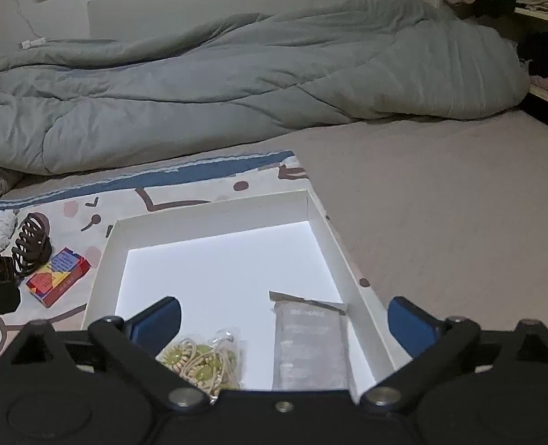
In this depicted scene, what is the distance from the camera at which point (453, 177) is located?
22.53 inches

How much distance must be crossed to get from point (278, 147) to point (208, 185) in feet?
0.673

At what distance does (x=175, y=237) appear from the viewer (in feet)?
1.483

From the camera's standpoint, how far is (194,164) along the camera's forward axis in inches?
25.18

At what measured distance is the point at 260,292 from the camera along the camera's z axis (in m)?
0.376

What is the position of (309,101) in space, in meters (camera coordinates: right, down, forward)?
(0.079, -0.278, 0.735)

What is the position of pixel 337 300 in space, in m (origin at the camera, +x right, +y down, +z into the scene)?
(0.069, 0.086, 0.358)

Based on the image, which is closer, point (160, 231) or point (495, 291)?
point (495, 291)

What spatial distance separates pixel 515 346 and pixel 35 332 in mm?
127

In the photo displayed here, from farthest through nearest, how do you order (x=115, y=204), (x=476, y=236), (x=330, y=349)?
(x=115, y=204) → (x=476, y=236) → (x=330, y=349)

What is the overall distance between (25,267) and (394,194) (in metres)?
0.605

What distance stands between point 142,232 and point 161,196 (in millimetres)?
109

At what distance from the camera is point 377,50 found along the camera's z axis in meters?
0.797

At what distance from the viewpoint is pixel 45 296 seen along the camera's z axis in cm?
36.0

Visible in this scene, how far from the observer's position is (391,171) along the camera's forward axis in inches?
23.50

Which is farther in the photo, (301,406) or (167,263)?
(167,263)

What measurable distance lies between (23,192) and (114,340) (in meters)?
0.806

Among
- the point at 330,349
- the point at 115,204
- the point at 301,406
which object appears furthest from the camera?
the point at 115,204

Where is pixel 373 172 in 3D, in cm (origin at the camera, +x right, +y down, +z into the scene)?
(18.4, -9.1, 59.7)

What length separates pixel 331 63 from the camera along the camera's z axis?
29.37 inches

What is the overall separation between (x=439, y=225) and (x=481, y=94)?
1.923 feet

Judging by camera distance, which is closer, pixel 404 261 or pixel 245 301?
pixel 245 301

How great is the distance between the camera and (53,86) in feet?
2.301
